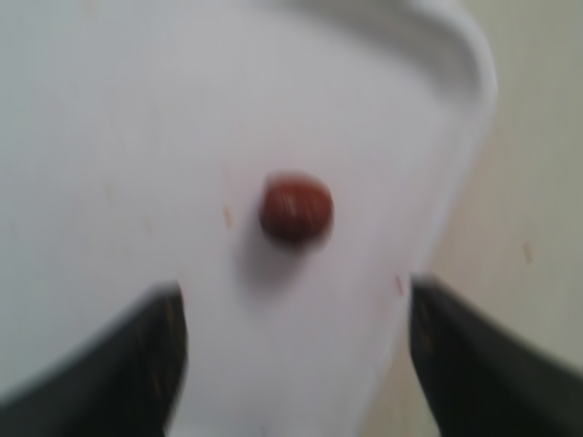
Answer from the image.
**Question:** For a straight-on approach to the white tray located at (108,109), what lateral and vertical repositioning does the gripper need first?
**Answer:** Left 2.2 inches; up 1.9 inches

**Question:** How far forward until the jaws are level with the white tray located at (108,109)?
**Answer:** 1.4 inches

